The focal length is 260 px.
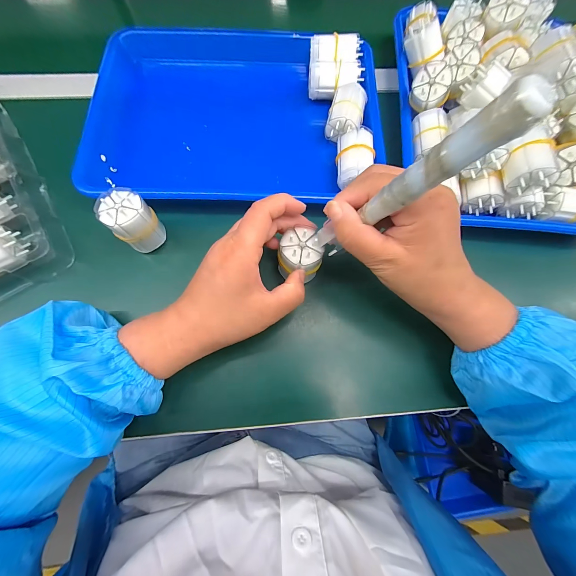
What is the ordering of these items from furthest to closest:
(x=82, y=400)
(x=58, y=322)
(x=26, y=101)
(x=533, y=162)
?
1. (x=26, y=101)
2. (x=533, y=162)
3. (x=58, y=322)
4. (x=82, y=400)

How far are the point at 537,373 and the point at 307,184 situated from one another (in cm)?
28.5

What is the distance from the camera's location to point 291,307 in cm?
20.6

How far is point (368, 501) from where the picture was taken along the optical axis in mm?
202

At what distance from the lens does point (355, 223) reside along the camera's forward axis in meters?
0.18

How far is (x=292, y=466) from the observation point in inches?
10.71

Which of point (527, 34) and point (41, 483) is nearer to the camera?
point (41, 483)

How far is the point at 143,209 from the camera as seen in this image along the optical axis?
0.23 m

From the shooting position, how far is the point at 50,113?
363 mm

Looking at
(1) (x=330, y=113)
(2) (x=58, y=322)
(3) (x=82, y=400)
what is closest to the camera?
(3) (x=82, y=400)

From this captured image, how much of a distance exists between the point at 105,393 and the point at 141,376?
0.02 m

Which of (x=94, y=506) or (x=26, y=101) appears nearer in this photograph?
(x=94, y=506)

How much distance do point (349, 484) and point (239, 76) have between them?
1.725 feet

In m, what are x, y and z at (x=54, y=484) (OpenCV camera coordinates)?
(-0.165, 0.138, 0.183)

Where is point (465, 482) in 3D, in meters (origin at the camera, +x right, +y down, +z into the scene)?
(0.345, 0.379, 0.505)

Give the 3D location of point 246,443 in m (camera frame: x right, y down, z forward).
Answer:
(-0.046, 0.172, 0.288)

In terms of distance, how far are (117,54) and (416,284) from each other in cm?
44.5

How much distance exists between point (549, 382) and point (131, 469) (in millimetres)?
464

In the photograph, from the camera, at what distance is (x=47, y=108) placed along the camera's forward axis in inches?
14.34

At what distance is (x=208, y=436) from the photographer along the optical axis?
39.0cm

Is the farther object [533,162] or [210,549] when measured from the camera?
[533,162]

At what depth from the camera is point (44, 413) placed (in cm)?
16.8

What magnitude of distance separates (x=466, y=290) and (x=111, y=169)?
0.37 m
